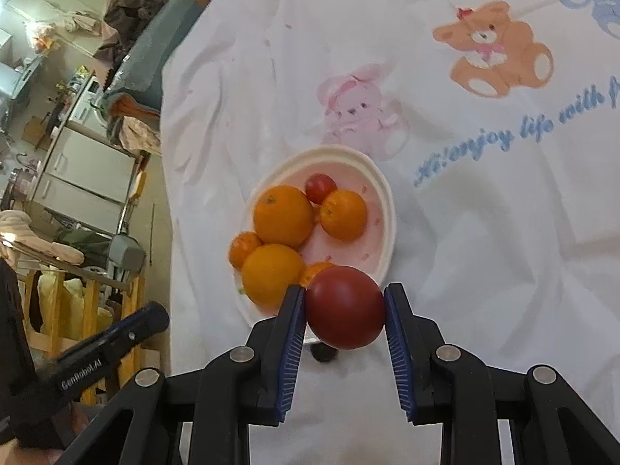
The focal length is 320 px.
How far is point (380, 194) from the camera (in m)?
0.28
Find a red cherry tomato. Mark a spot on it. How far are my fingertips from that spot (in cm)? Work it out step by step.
Where the fingertips would meet: at (348, 301), depth: about 12.9 cm
Red cherry tomato: at (345, 304), depth: about 10.9 cm
Ahead = object depth - fingertip depth = 10.9 - 12.9 = -2.0 cm
Right of the fingertips: about -0.1 cm
Down from the fingertips: about -0.5 cm
Total distance = sqrt(ahead^2 + right^2 + down^2) = sqrt((-2.0)^2 + (-0.1)^2 + (-0.5)^2) = 2.1 cm
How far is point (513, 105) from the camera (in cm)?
23.8
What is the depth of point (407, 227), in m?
0.27
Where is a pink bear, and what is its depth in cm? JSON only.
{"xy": [359, 120], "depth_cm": 33.6}
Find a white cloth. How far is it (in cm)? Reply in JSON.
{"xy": [606, 245], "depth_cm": 16.5}
